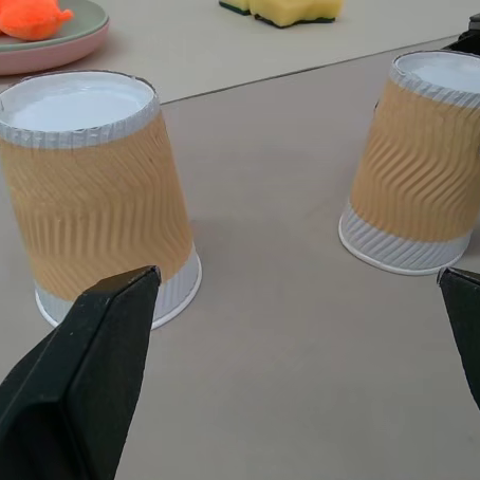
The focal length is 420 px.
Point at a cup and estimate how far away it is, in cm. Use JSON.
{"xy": [84, 140], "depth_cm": 15.3}
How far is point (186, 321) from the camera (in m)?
0.20
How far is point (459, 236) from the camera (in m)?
0.23
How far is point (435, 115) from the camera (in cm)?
19.0
